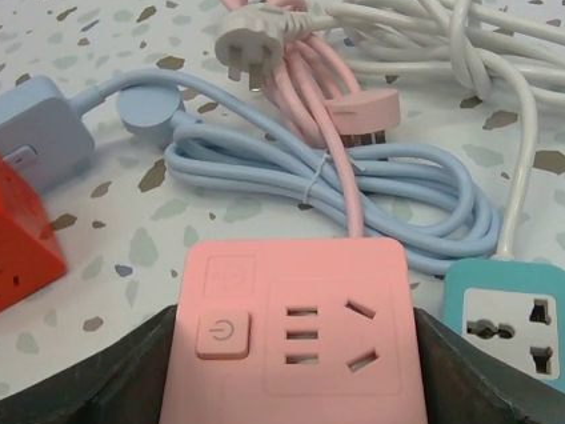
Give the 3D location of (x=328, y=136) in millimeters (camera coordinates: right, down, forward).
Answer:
(23, -37, 262)

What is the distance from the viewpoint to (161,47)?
0.388m

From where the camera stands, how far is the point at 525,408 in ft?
0.246

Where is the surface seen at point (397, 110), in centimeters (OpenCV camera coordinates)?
(5.7, -5.0, 26.2)

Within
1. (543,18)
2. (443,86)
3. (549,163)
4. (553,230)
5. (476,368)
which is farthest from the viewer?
(543,18)

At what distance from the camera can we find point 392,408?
107 millimetres

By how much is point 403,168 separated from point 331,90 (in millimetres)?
70

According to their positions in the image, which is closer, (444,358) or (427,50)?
(444,358)

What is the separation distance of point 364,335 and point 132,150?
24.7 cm

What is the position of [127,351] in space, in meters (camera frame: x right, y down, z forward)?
(-0.032, 0.029, 0.108)

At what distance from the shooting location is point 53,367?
24.8 centimetres

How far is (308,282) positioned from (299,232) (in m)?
0.142

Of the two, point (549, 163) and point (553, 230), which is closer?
point (553, 230)

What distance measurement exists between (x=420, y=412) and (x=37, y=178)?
27.7 cm

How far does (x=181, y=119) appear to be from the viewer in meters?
0.293

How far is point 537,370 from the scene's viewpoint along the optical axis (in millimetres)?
180

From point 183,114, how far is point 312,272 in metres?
0.190

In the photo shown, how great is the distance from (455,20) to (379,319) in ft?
0.630

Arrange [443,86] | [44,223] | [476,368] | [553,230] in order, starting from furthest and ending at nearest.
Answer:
[443,86] → [44,223] → [553,230] → [476,368]

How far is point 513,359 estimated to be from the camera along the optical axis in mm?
181

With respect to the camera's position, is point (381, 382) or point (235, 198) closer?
point (381, 382)

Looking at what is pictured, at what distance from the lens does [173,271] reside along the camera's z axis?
26.9 centimetres

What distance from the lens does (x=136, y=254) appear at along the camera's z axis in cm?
28.0
